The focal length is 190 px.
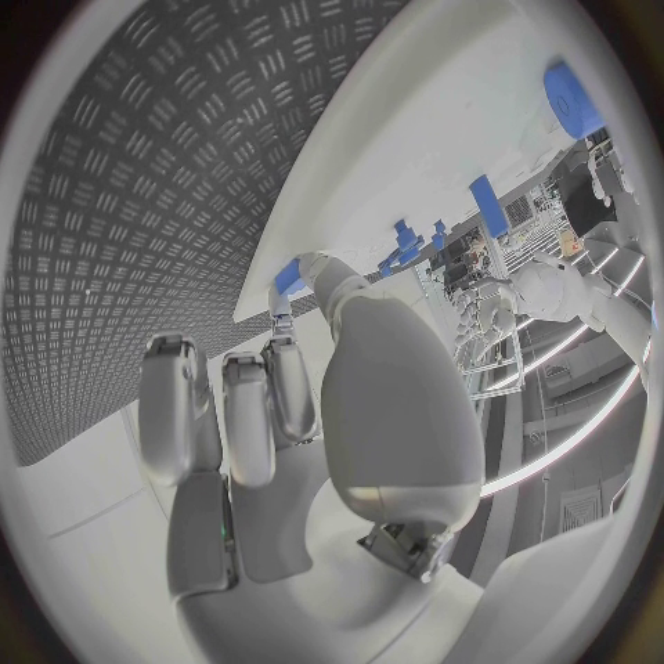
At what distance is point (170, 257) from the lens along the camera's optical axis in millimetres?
63

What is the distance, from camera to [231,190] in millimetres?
56

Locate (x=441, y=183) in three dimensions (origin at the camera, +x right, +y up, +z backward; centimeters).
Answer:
(6.5, 6.6, -7.9)

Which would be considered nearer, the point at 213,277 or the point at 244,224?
the point at 244,224

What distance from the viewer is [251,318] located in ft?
0.676

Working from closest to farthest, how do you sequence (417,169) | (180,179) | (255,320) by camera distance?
(180,179)
(417,169)
(255,320)

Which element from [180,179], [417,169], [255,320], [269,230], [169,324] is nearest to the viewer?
[180,179]

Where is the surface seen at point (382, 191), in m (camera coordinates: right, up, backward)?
(0.024, 0.047, -0.068)

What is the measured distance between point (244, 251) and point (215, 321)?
0.275 ft

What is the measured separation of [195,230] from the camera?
0.061m

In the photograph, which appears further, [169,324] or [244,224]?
[169,324]

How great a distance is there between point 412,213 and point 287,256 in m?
0.086

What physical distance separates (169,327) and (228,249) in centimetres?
7.3

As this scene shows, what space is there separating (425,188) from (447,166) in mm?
16

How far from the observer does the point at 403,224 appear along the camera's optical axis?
10.5cm

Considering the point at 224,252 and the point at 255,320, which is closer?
the point at 224,252

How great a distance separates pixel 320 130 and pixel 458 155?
2.53 inches

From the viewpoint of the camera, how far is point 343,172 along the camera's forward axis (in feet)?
0.168

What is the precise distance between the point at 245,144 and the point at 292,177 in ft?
0.075

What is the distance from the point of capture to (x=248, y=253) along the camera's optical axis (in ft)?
0.320

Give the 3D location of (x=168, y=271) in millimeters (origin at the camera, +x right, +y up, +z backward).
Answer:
(-74, 23, -68)

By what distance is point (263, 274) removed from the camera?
0.383ft

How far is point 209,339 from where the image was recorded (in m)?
0.180
